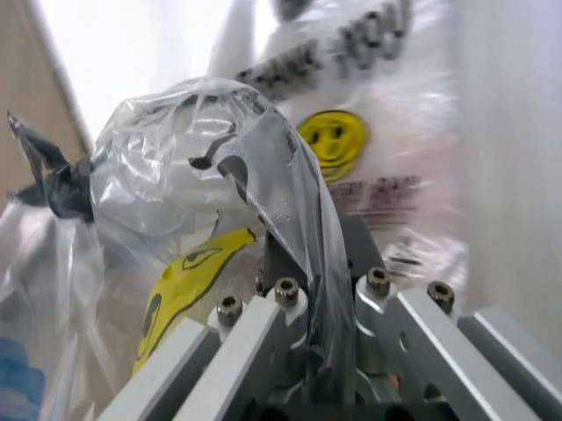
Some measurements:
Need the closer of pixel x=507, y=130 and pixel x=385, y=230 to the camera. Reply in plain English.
Pixel x=507, y=130 sits closer.

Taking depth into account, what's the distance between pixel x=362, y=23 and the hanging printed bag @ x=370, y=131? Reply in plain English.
Roughly 9.4cm.

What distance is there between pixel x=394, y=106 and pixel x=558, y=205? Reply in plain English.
Roughly 18.8cm in a straight line.

